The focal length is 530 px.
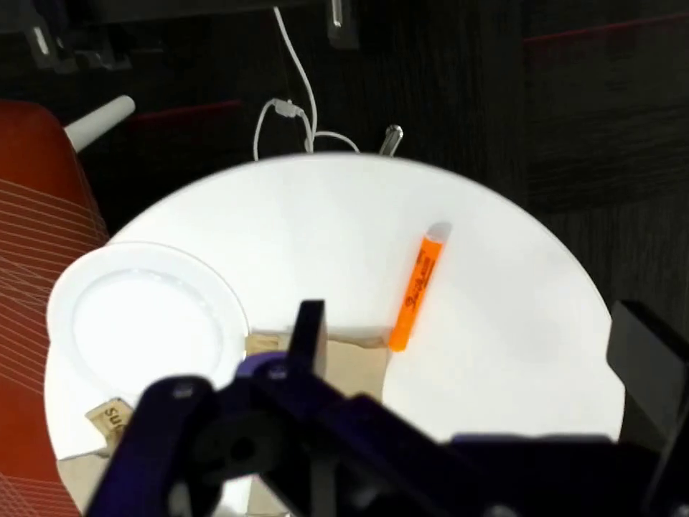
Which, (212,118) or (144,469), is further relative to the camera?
(212,118)

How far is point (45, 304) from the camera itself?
80.6 cm

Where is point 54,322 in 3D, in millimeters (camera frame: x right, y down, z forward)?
(-271, 60, 507)

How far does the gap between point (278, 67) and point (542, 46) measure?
1.836 ft

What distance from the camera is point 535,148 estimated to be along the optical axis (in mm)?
1173

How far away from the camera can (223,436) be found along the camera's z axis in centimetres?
11.2

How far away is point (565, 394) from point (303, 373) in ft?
1.618

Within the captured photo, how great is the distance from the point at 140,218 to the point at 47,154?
16.37 inches

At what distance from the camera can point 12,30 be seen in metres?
0.413

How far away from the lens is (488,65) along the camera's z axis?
1.107m

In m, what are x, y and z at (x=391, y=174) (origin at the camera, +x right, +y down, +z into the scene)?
(0.041, -0.072, 0.452)

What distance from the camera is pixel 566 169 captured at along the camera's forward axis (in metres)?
1.190

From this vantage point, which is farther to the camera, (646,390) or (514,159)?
(514,159)

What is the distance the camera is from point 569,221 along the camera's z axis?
4.050 ft

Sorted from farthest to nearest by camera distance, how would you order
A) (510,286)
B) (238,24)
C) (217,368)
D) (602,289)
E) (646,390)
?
(602,289)
(238,24)
(217,368)
(510,286)
(646,390)

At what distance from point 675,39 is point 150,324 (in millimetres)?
1174

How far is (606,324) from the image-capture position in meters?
0.503

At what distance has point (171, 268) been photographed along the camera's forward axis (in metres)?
0.487

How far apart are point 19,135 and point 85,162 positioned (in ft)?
1.517

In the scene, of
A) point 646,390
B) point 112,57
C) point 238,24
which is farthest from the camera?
point 238,24

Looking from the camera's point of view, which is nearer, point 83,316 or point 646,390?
point 646,390

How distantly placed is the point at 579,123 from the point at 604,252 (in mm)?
325

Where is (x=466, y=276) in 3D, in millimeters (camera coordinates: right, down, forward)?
(114, 17, 486)
